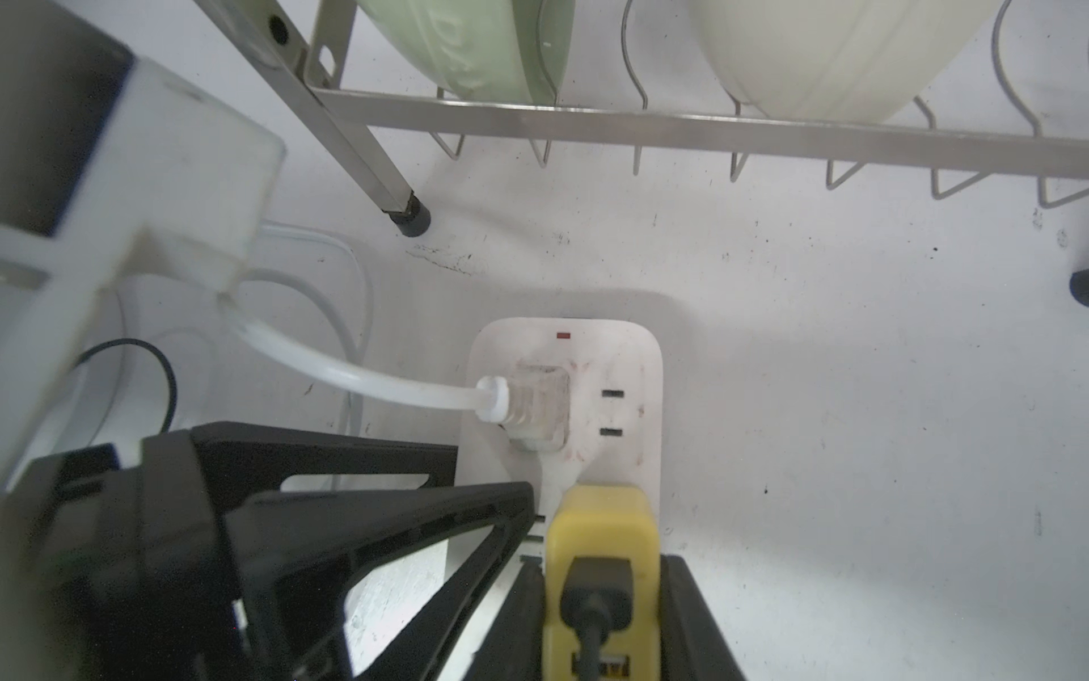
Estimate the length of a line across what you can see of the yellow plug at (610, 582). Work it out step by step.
Physical span ≈ 2.4 cm
Edge pixels: (544, 582), (660, 582)
Apparent span = 660 - 544 = 116 px
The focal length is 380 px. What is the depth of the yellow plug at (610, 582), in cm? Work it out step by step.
Distance = focal length * physical span / apparent span = 380 * 2.4 / 116 = 7.9 cm
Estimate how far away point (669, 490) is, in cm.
16.4
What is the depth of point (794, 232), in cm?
18.1
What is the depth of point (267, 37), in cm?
10.3
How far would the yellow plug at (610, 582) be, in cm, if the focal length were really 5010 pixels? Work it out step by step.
Distance = focal length * physical span / apparent span = 5010 * 2.4 / 116 = 103.7 cm
